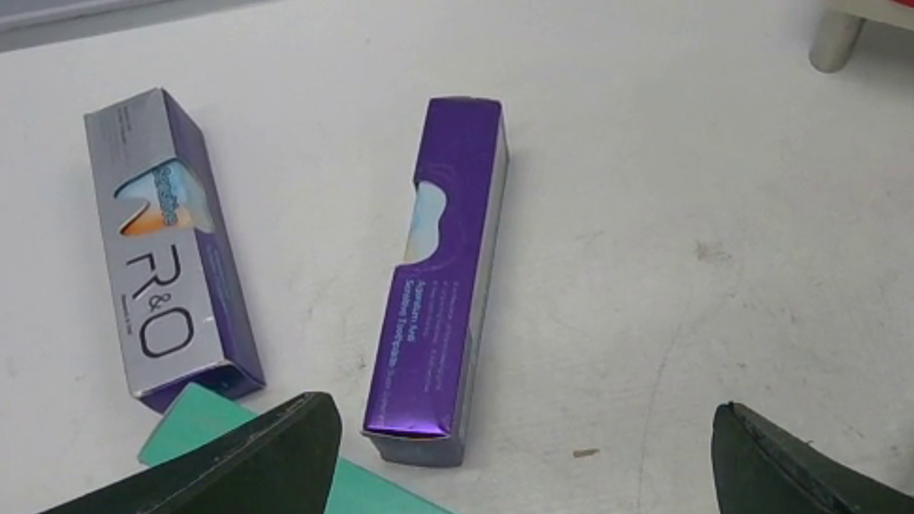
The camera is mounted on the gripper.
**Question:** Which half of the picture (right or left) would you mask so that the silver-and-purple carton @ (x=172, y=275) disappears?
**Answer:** Left.

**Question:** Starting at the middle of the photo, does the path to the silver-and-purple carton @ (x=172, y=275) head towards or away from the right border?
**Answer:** Away from.

